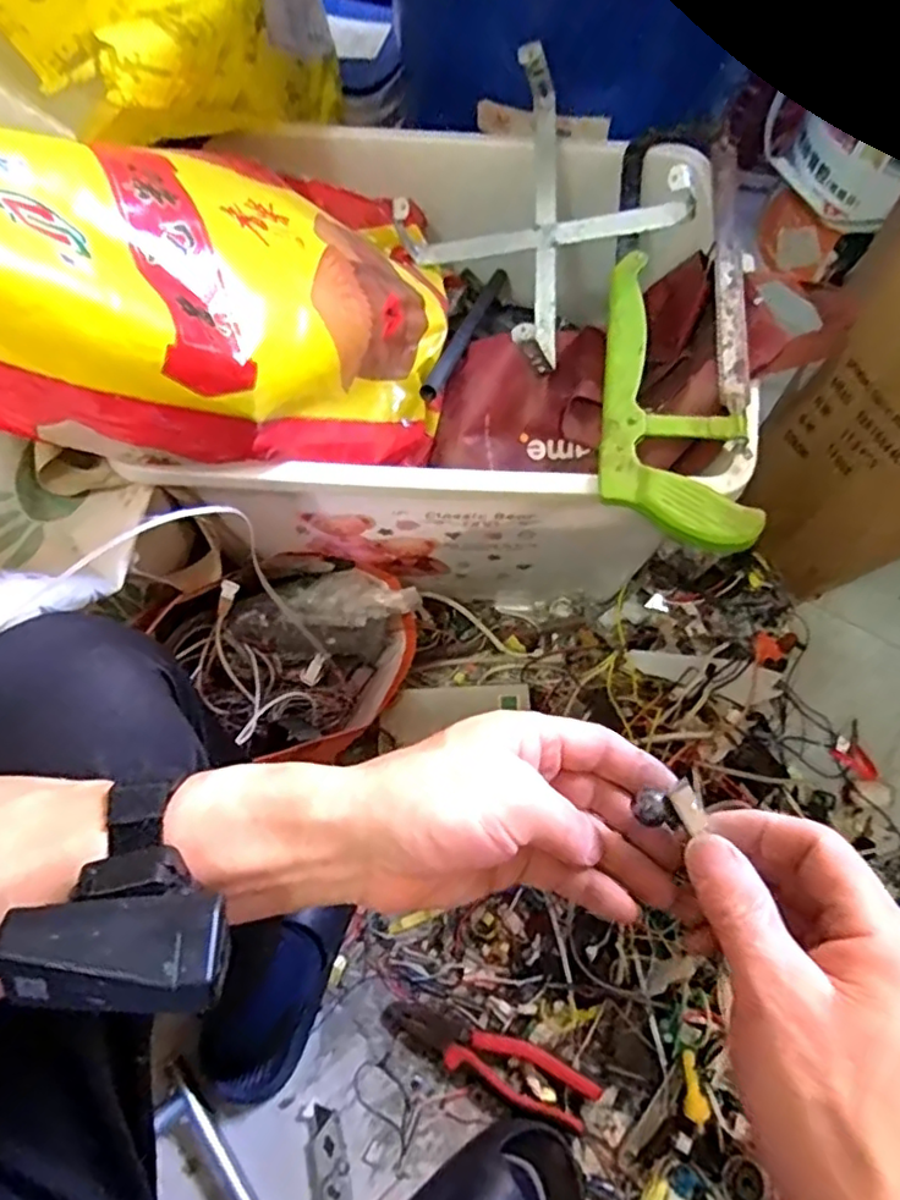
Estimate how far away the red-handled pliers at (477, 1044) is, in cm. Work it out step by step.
Edge pixels: (396, 1002), (595, 1101)
Actual size across the view ≈ 20.5 cm
Size in pixels = √((595 - 396)² + (1101 - 1002)²) = 222 px
Focal length ≈ 690 px
Distance from the camera = focal length × actual size / size in pixels = 690 × 20.5 / 222 = 63.7 cm
